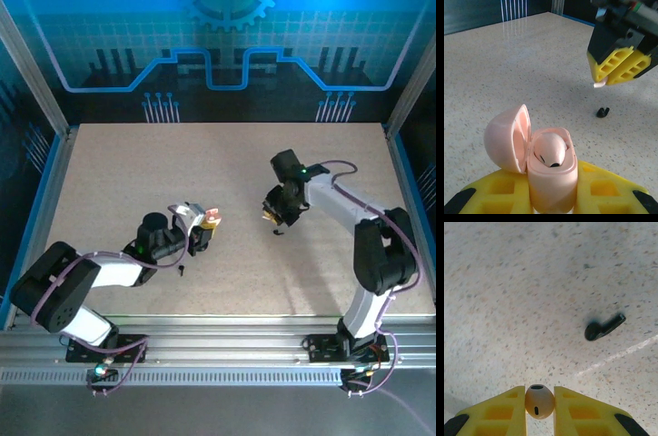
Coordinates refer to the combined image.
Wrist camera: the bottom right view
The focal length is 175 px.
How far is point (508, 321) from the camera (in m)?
0.169
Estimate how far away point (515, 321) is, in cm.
16.6
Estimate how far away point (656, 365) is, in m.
0.142
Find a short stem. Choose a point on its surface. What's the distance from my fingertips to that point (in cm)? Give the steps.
Where the fingertips would meet: pixel (540, 395), depth ≈ 9.3 cm
Short stem: pixel (605, 327), depth ≈ 13.8 cm
Forward = object depth − fingertip depth = 13.8 − 9.3 = 4.5 cm
Right of the fingertips ≈ 5.2 cm
Down from the fingertips ≈ -3.7 cm
Distance = √(forward² + right² + down²) = √(4.5² + 5.2² + (-3.7)²) = 7.8 cm
